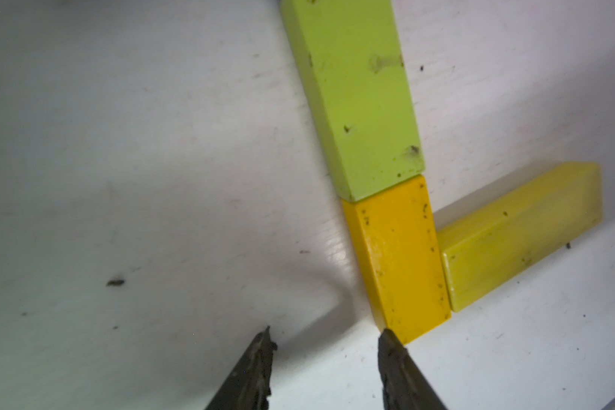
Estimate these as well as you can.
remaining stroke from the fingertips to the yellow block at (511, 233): 2.5 cm
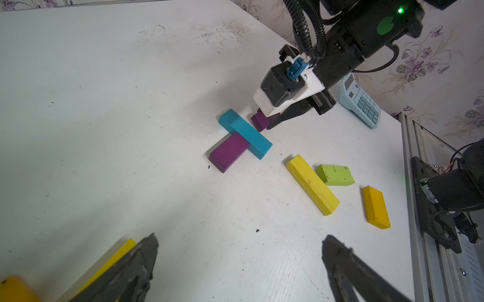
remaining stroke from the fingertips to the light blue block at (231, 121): 19.4 cm
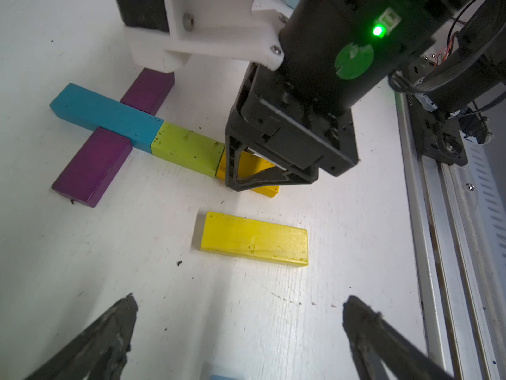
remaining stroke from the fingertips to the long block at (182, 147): 12.4 cm
